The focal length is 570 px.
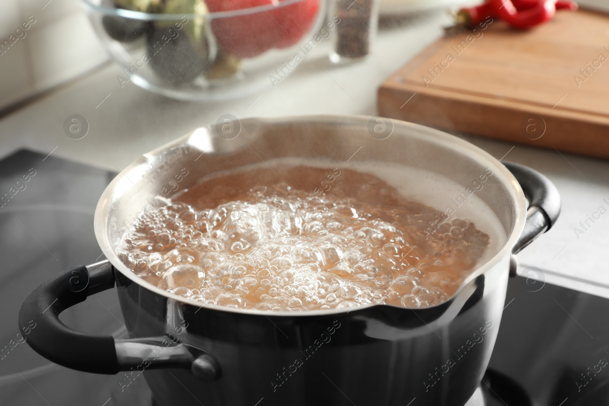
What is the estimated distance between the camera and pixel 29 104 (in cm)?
86

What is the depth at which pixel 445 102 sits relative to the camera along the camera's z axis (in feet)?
2.46

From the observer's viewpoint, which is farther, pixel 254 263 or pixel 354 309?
pixel 254 263

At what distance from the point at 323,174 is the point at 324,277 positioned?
16 cm

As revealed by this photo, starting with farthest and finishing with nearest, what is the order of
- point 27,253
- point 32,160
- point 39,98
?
point 39,98, point 32,160, point 27,253

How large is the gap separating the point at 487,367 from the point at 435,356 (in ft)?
0.54

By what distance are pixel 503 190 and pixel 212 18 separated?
436 millimetres

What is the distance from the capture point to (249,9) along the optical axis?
0.69m

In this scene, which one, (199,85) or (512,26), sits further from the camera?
(512,26)

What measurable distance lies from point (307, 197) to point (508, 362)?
0.22 m

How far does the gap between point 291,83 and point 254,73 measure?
4.4 inches

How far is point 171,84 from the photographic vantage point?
76cm

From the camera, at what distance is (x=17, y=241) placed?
62 cm

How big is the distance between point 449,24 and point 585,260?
576mm

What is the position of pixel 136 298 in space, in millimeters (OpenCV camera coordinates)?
(-95, 54, 324)

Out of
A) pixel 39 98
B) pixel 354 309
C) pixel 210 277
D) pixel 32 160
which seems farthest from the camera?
pixel 39 98

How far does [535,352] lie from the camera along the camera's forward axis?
1.56 feet

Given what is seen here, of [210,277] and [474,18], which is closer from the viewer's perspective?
[210,277]

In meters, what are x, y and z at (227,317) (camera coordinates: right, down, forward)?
(-0.04, 0.06, 0.29)

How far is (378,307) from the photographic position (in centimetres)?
29

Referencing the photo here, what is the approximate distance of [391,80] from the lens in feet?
2.58

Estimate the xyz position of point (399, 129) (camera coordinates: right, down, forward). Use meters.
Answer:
(0.08, -0.06, 0.48)

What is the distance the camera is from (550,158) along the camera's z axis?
2.35 feet
